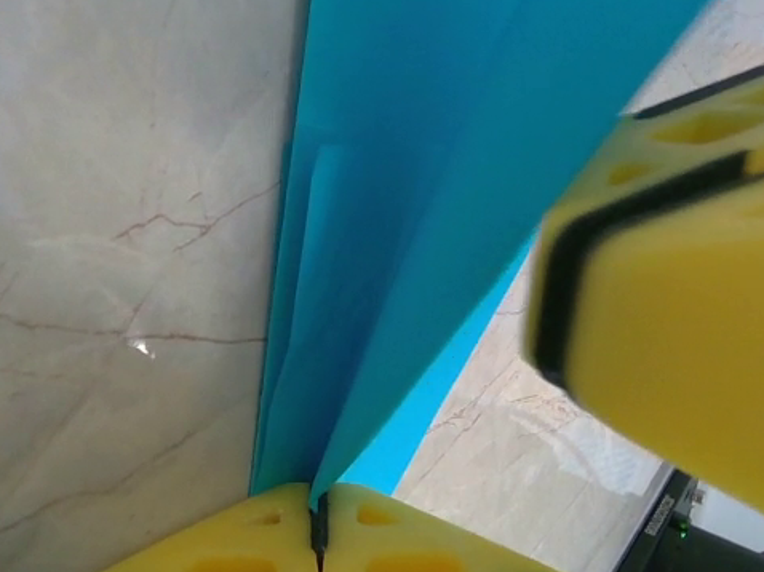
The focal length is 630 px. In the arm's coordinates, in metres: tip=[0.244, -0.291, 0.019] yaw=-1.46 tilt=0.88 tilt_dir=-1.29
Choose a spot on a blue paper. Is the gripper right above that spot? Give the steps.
Blue paper: pixel (486, 31)
Going straight down, the gripper lands at: (300, 507)
Gap right in the image ≈ 0.011 m
Gap up in the image ≈ 0.067 m
Image right, in the arm's axes = (cos(yaw), sin(yaw)) = (cos(-1.46), sin(-1.46)) = (0.111, -0.994)
Image up, in the arm's axes = (-sin(yaw), cos(yaw)) = (0.994, 0.111)
Move = gap right × image right + gap up × image up = 0.011 × (0.111, -0.994) + 0.067 × (0.994, 0.111) = (0.068, -0.003) m
New position = tip + move = (0.244, -0.291) + (0.068, -0.003) = (0.312, -0.294) m
Distance to move = √(0.068² + (-0.003)²) = 0.068 m
Lined up (within 0.02 m)? 0.068 ≥ 0.02, so no
